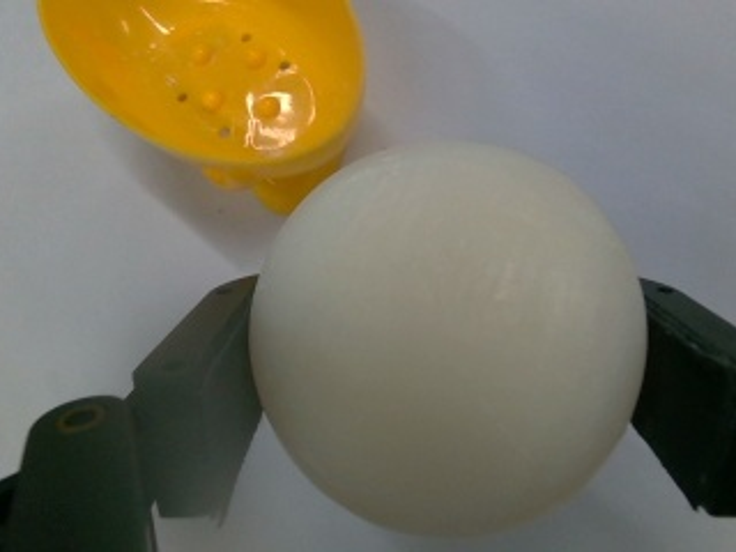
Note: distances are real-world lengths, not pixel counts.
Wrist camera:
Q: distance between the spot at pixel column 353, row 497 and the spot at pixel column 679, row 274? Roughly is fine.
About 14 cm.

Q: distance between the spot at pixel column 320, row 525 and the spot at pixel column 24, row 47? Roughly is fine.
About 25 cm.

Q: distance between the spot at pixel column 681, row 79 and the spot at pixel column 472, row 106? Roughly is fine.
About 7 cm.

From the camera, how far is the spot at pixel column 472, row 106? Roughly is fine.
About 18 cm.

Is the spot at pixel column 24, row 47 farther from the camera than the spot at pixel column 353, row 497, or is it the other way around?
The spot at pixel column 24, row 47.

